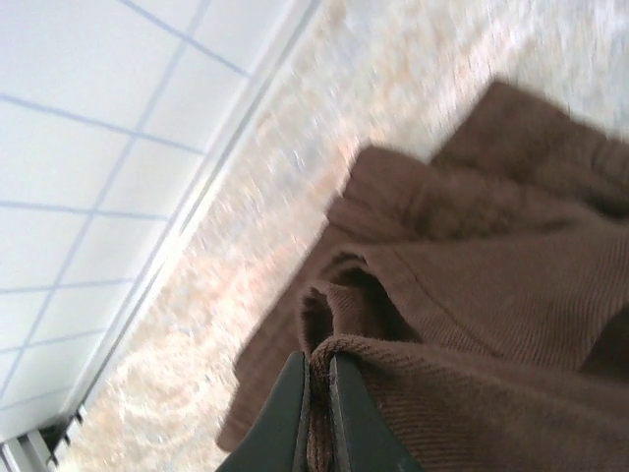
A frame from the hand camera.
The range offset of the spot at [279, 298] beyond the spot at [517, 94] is 3.9 cm.
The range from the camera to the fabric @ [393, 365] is 9.2 cm.
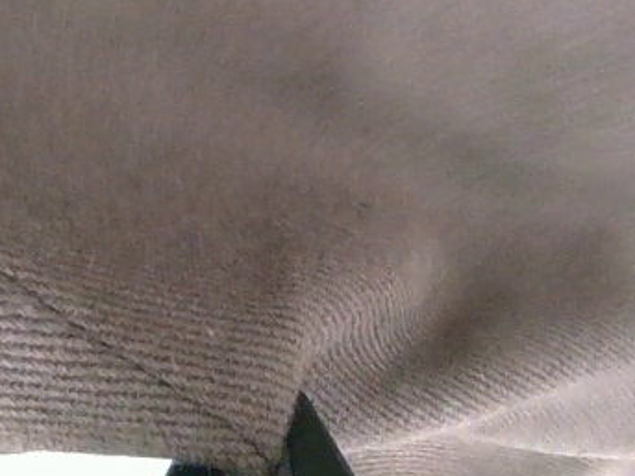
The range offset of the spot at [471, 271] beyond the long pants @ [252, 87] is 2.5 cm.
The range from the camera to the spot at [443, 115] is 12.3 cm.
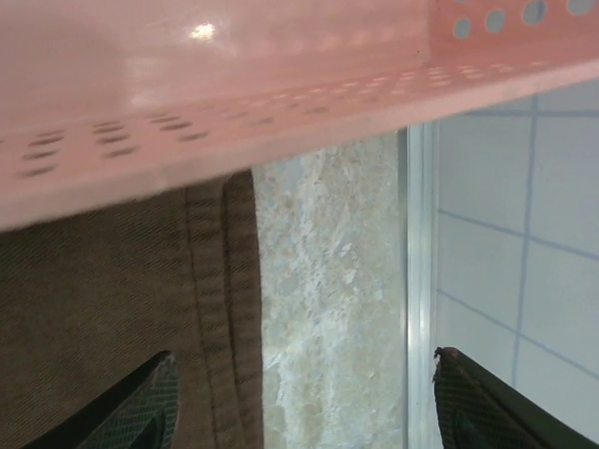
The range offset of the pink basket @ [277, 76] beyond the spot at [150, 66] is 2.2 cm.
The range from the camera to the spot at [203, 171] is 7.3 cm.
